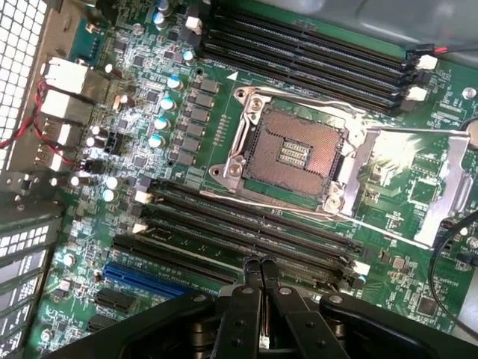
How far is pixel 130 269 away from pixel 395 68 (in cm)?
22.7

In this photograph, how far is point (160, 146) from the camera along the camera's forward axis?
0.20 m

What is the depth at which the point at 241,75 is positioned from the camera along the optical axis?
0.659 ft

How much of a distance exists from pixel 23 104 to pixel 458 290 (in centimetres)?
30.2

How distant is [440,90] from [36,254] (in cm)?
29.3

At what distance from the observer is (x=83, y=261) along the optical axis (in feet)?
0.69

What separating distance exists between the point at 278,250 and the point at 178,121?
112 millimetres

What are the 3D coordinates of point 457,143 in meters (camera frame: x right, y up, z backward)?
(0.108, 0.020, -0.144)

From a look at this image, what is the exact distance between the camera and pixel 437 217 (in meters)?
0.14

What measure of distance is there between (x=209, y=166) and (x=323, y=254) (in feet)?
0.32

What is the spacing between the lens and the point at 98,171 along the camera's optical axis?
205 millimetres

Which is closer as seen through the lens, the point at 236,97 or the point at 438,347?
the point at 438,347

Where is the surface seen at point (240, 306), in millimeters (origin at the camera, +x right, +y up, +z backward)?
(1, -41, -97)

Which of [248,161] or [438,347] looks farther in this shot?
[248,161]

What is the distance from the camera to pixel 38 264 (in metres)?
0.20

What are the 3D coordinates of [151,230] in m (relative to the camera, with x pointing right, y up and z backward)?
(-0.057, -0.031, -0.193)

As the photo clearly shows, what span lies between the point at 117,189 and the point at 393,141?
19.3 cm

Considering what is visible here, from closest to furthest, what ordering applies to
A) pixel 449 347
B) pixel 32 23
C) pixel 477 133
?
pixel 449 347
pixel 32 23
pixel 477 133

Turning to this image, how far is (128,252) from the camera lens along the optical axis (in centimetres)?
20.0

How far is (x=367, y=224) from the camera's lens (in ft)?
0.66

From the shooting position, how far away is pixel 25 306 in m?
0.20

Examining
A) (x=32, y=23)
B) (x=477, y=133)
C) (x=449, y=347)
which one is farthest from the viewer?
(x=477, y=133)

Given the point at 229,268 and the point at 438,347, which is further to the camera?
the point at 229,268
